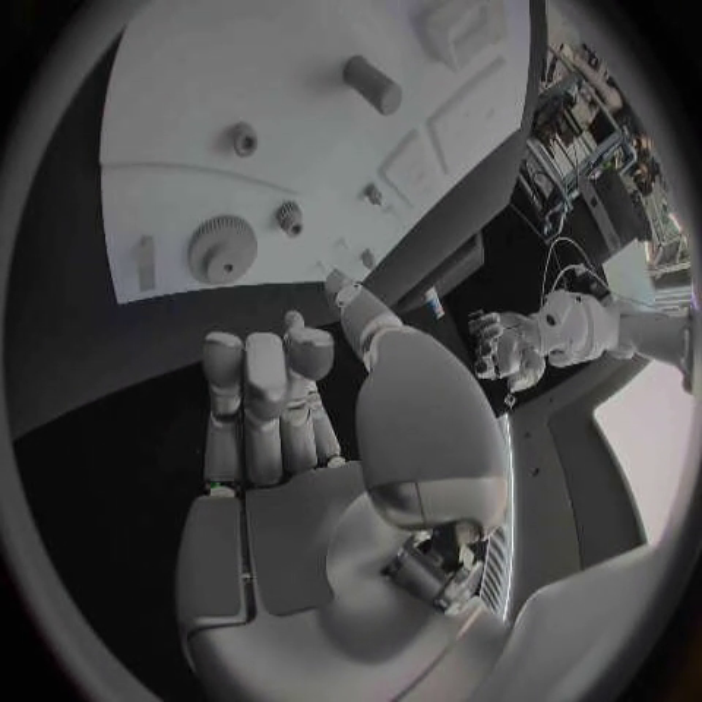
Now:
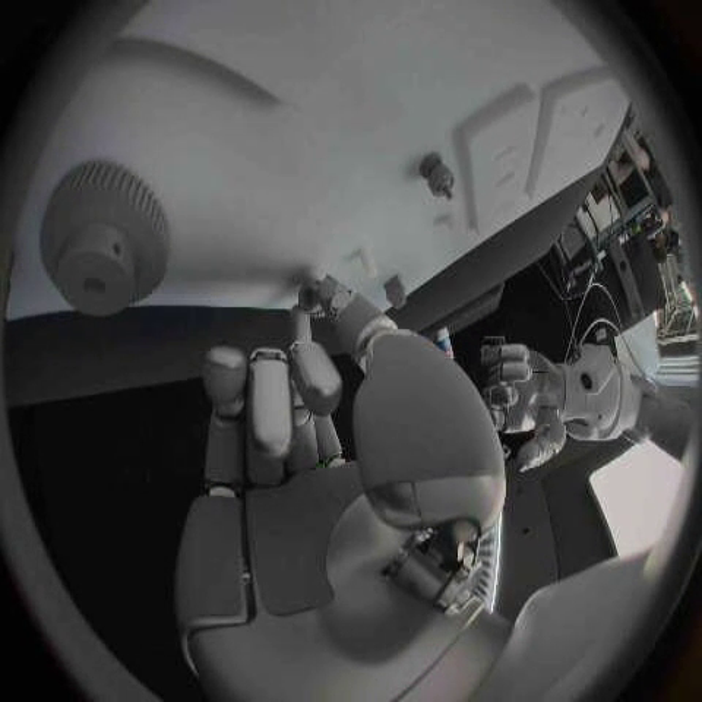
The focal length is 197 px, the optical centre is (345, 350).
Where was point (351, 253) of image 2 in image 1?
[335, 242]
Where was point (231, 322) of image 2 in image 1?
[267, 297]
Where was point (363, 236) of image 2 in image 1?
[341, 232]
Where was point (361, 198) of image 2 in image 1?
[337, 216]
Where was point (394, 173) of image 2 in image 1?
[351, 200]
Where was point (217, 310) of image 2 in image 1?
[261, 290]
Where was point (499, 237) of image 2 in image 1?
[442, 206]
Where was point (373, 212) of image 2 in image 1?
[344, 220]
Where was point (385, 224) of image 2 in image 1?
[352, 223]
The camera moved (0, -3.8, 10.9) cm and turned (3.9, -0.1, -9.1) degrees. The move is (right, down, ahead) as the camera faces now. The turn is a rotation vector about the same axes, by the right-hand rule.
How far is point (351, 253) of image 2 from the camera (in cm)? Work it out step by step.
Match in image 1: (335, 242)
Lens distortion: too large to triangulate
Estimated depth ≈ 13.5 cm
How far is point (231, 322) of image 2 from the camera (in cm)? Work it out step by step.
Match in image 1: (267, 297)
Lens distortion: too large to triangulate
Estimated depth ≈ 15.5 cm
